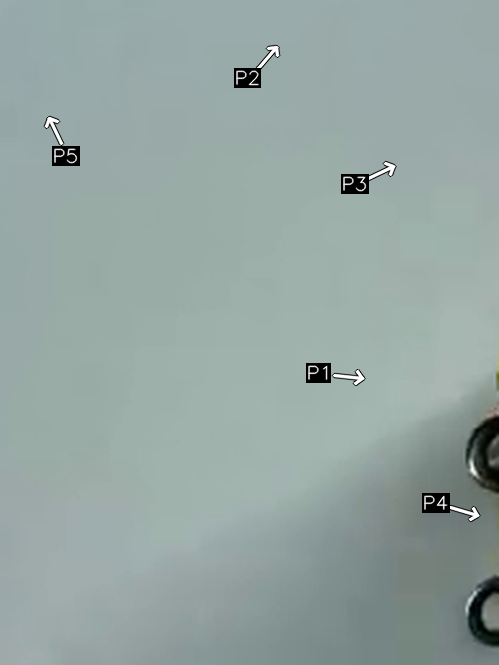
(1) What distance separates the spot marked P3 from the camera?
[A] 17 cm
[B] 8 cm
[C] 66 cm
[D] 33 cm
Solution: A
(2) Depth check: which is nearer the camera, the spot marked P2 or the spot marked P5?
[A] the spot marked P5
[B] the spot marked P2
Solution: B
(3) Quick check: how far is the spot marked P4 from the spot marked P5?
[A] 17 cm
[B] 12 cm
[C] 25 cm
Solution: C
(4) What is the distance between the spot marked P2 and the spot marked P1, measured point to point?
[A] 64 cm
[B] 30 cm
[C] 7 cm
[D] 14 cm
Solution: D
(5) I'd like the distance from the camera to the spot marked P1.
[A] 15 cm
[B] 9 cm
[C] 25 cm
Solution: A
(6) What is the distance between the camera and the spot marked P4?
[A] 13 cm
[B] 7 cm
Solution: A
